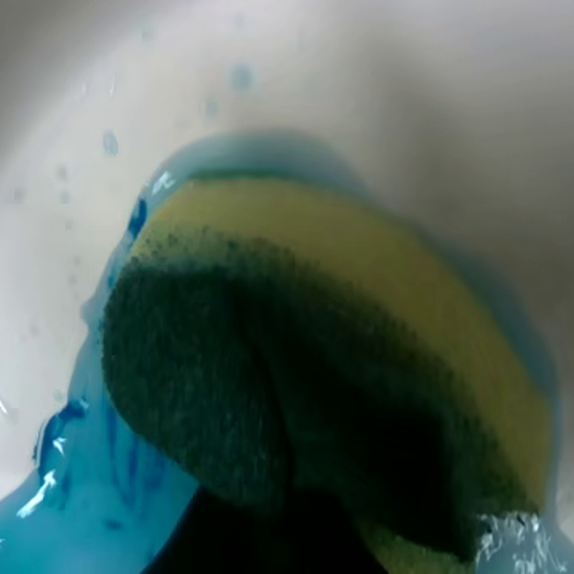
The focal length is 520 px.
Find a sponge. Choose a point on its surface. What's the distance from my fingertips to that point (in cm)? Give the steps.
Where the fingertips would meet: pixel (265, 471), depth ≈ 9.5 cm
Sponge: pixel (313, 369), depth ≈ 8.0 cm
Ahead = object depth - fingertip depth = 8.0 - 9.5 = -1.5 cm
Right of the fingertips ≈ 0.8 cm
Down from the fingertips ≈ -2.1 cm
Straight-line distance = √(ahead² + right² + down²) = √((-1.5)² + 0.8² + (-2.1)²) = 2.7 cm
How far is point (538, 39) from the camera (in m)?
0.084
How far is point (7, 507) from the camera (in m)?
0.094
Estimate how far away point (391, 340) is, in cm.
8.0
